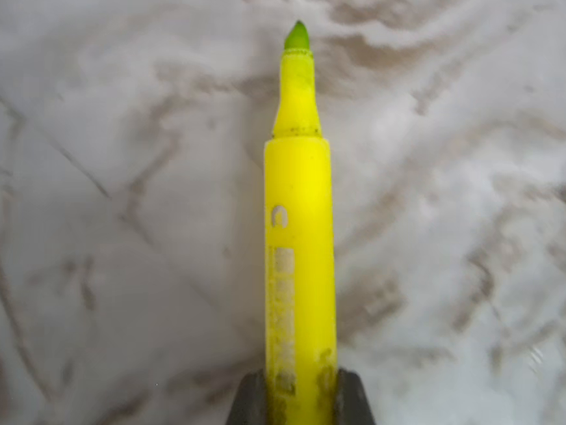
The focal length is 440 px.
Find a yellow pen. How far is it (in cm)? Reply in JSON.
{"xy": [295, 154], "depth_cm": 9.4}
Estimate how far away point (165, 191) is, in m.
0.104
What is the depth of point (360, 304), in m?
0.109
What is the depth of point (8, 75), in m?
0.100
